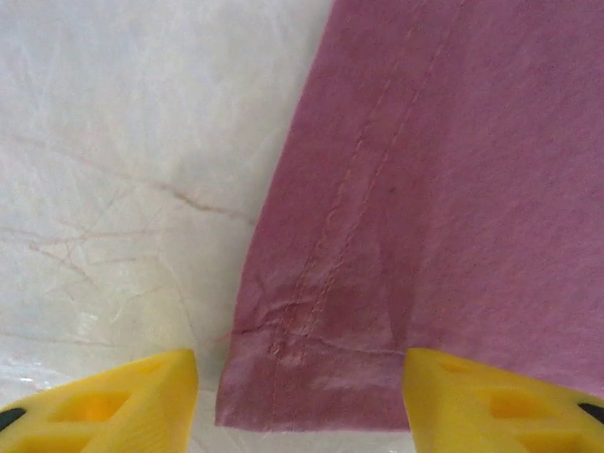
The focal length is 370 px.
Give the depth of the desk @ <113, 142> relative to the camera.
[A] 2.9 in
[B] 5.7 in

A

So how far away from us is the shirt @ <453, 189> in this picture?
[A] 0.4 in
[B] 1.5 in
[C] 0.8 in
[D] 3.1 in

D

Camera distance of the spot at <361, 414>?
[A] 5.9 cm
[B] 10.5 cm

B

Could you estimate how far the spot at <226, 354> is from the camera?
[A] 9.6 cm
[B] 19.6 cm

A

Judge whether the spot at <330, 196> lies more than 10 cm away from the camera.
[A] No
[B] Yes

A

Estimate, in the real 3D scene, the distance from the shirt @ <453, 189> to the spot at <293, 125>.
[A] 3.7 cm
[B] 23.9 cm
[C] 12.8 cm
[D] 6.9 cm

A

